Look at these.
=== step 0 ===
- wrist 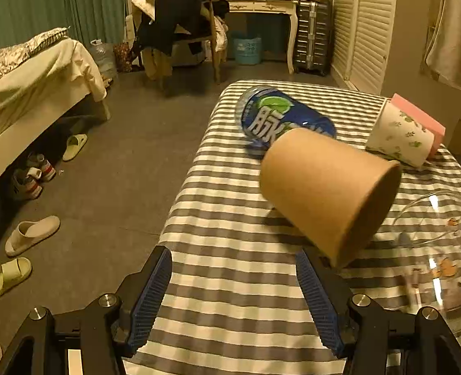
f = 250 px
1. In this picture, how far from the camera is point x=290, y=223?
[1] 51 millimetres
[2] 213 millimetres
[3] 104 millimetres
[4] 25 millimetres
[2] 213 millimetres
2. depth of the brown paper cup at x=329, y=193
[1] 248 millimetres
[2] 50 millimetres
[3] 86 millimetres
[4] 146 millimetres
[4] 146 millimetres
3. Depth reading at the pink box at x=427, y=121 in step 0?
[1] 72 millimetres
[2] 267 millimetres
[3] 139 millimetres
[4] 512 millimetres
[2] 267 millimetres
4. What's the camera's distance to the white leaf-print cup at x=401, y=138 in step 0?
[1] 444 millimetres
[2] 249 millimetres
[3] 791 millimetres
[2] 249 millimetres
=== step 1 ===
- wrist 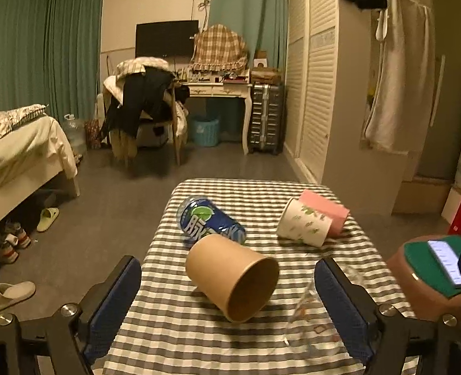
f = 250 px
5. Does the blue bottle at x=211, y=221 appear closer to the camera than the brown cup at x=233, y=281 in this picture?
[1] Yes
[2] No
[2] No
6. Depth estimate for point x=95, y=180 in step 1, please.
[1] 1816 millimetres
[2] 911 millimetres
[1] 1816 millimetres
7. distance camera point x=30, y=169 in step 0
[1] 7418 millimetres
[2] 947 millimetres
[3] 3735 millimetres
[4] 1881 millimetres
[2] 947 millimetres
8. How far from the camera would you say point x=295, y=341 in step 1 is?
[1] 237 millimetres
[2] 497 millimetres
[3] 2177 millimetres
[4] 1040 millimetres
[1] 237 millimetres
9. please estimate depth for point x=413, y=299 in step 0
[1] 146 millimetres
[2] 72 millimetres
[1] 146 millimetres
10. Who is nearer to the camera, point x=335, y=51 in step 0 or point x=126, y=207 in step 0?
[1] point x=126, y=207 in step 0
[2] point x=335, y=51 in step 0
[1] point x=126, y=207 in step 0
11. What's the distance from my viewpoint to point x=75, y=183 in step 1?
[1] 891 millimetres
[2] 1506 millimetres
[2] 1506 millimetres
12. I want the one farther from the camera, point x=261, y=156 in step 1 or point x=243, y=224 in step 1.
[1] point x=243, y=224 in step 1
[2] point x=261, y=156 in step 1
[2] point x=261, y=156 in step 1
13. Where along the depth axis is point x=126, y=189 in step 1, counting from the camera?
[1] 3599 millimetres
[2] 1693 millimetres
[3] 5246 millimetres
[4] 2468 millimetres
[2] 1693 millimetres
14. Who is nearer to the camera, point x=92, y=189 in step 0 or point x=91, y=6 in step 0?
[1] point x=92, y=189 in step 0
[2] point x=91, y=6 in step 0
[1] point x=92, y=189 in step 0
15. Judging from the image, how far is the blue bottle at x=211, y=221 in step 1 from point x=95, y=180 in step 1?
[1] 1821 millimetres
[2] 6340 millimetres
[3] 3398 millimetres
[1] 1821 millimetres
